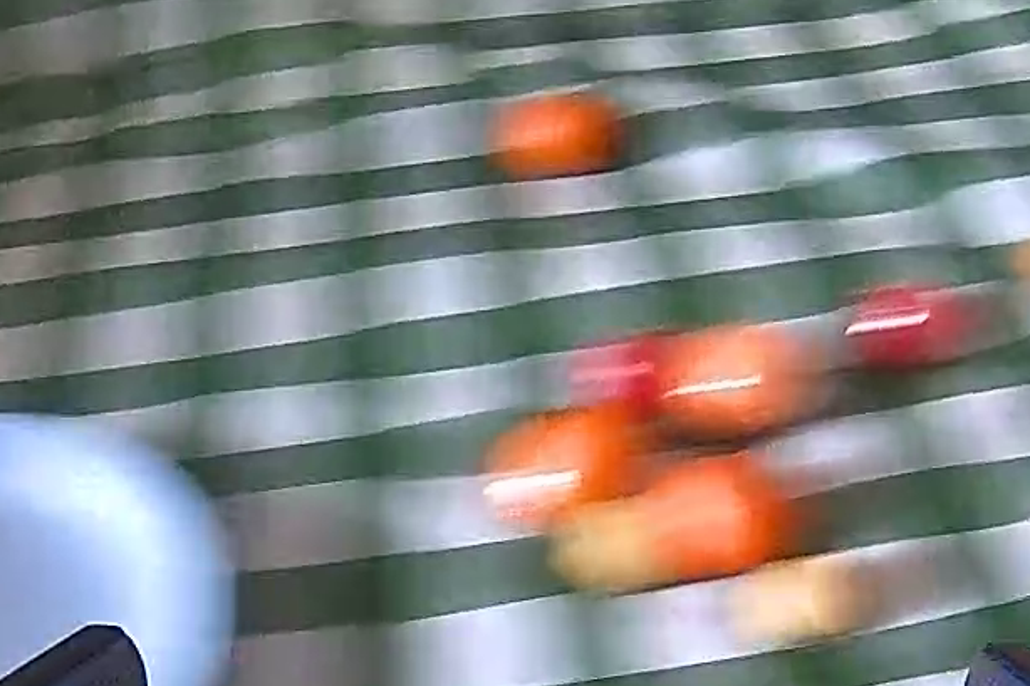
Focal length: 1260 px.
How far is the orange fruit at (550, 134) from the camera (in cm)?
61.5
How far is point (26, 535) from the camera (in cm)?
37.3
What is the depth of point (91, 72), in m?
0.630
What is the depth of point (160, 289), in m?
0.513
